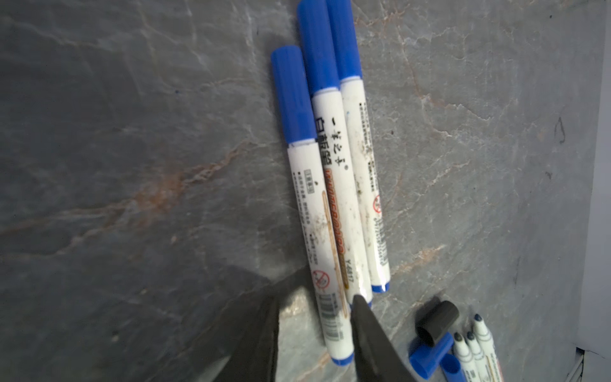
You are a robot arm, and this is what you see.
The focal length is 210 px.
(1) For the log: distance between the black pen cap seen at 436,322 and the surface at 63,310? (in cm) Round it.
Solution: 19 centimeters
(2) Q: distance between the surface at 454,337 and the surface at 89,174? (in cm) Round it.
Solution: 24 centimeters
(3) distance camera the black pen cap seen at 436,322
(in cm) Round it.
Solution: 15 centimeters
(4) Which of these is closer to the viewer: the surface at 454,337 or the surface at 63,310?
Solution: The surface at 63,310
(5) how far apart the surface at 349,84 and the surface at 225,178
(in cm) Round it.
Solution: 6 centimeters
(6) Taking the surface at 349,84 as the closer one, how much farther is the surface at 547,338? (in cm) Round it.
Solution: 22 centimeters
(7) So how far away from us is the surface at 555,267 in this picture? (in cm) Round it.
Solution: 32 centimeters
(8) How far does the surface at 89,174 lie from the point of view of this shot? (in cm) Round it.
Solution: 7 centimeters
